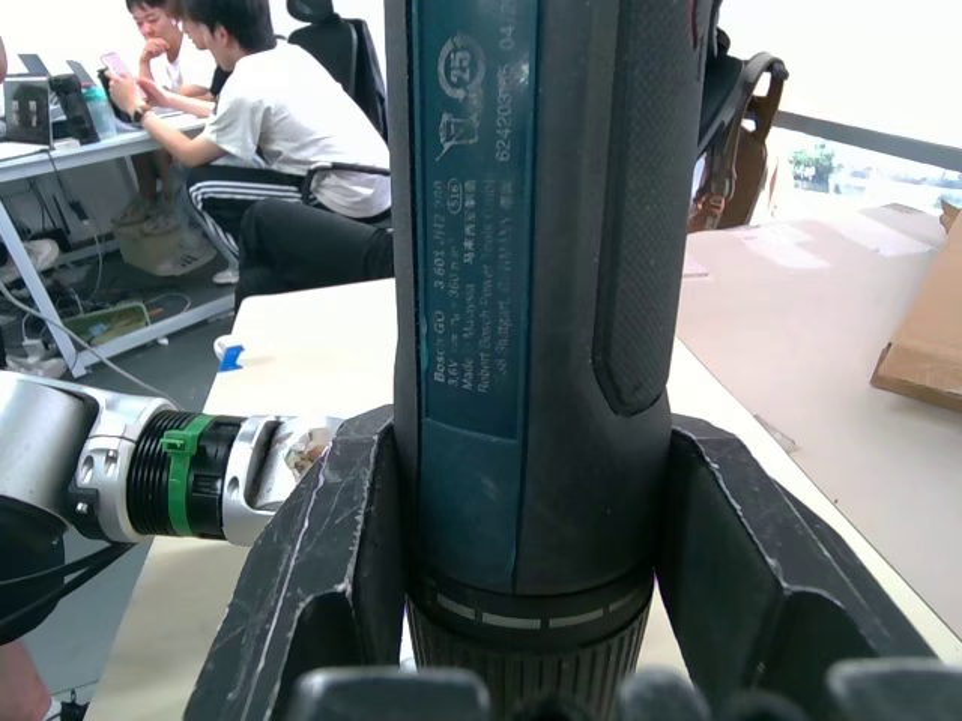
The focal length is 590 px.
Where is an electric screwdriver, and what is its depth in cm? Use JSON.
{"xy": [546, 116], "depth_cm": 5.8}
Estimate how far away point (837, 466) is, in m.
0.36
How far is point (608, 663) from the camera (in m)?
0.08
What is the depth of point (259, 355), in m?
0.53
